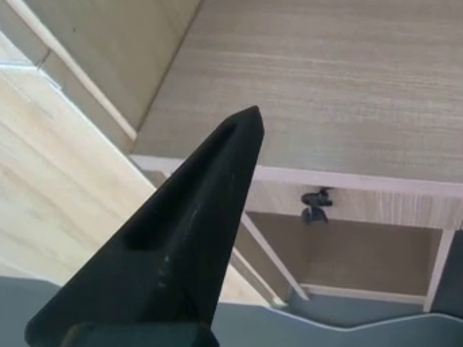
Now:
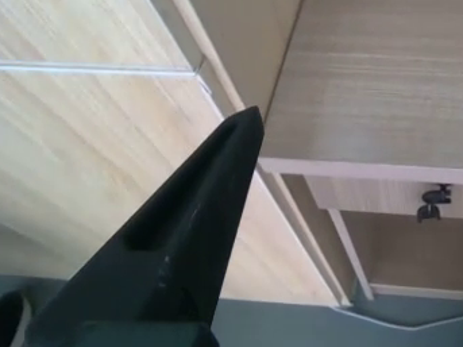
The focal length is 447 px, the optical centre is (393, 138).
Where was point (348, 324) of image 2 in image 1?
[285, 325]
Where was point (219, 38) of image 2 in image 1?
[67, 32]
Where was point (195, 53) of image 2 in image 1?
[36, 46]
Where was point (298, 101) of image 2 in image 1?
[181, 99]
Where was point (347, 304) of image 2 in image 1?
[281, 304]
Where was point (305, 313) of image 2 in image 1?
[239, 313]
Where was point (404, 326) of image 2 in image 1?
[337, 327]
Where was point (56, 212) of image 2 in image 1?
out of view
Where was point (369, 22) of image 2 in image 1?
[267, 21]
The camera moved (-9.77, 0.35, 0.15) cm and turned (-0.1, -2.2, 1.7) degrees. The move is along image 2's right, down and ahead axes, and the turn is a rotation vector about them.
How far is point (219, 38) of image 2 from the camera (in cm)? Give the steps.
Same point in image 1: (67, 32)
Lens distortion: too large to triangulate
Estimated depth ≈ 32.5 cm
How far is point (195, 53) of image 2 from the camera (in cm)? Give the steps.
Same point in image 1: (36, 46)
Lens distortion: too large to triangulate
Estimated depth ≈ 31.0 cm
